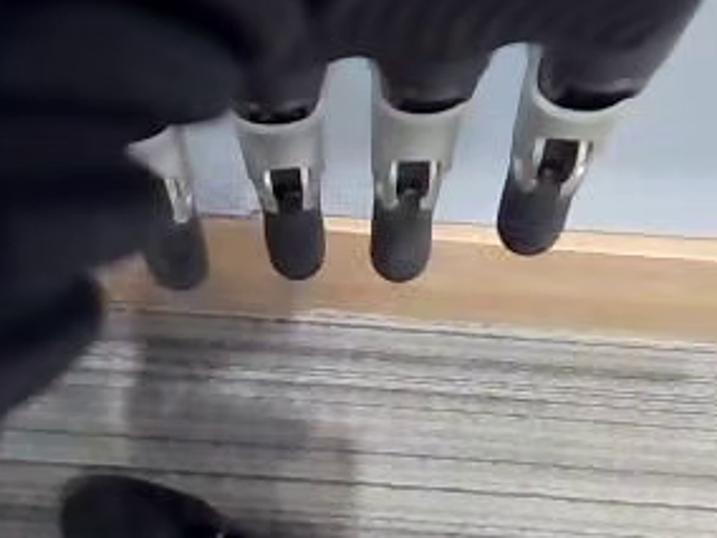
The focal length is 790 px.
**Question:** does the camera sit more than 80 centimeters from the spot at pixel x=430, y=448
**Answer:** Nope.

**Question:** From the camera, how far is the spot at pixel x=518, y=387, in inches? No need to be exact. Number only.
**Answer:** 24

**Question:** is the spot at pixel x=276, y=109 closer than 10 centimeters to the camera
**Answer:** Nope.

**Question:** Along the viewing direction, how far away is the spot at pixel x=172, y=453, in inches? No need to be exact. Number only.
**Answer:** 22

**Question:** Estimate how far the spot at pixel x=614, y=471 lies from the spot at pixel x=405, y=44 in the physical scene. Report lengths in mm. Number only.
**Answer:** 557

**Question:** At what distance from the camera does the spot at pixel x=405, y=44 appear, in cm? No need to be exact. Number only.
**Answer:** 10

